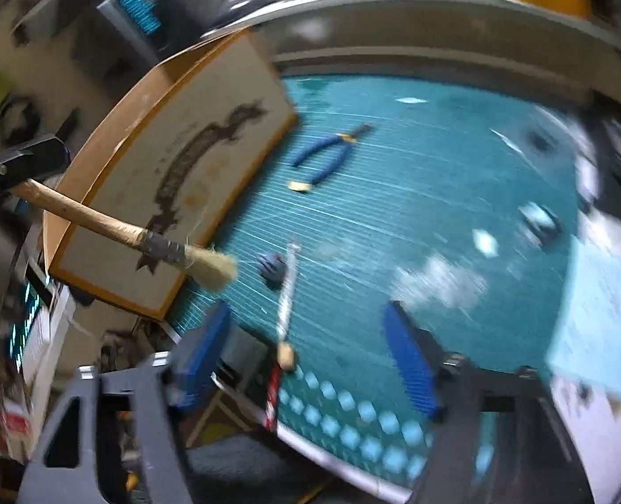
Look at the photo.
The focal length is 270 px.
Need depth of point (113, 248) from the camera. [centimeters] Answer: 22 cm
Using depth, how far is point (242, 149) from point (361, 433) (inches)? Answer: 13 in
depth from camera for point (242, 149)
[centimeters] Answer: 31 cm
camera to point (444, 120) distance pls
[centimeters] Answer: 27 cm
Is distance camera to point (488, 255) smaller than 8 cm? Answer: no
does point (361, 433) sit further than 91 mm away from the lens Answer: yes
